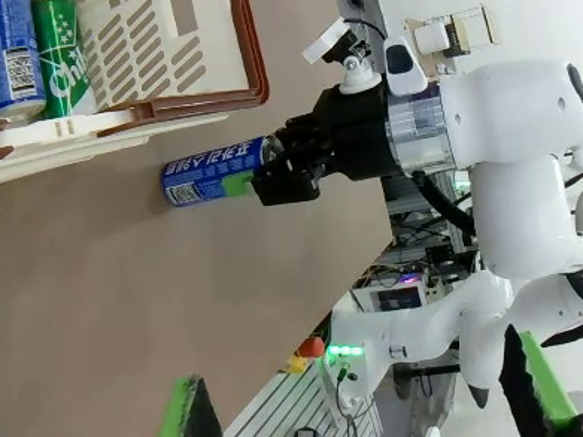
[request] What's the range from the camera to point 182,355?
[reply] around 566 mm
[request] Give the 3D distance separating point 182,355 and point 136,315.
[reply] around 80 mm
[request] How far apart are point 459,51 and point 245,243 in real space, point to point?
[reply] around 2453 mm
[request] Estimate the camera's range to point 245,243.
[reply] around 703 mm
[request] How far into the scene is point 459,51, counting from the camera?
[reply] around 2750 mm
